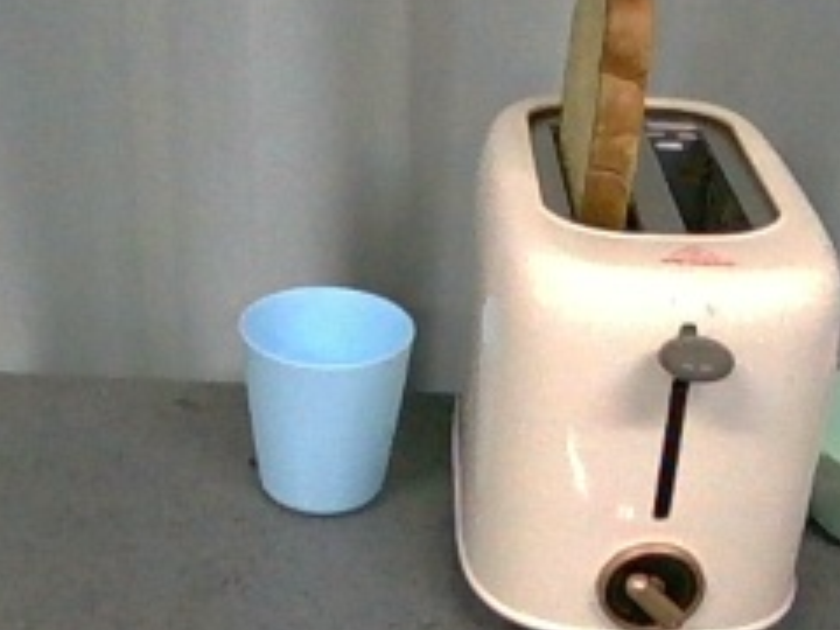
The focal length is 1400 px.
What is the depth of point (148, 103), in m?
0.69
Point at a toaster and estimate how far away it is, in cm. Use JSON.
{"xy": [652, 358], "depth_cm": 48.5}
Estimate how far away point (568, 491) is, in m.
0.52
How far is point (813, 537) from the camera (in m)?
0.65
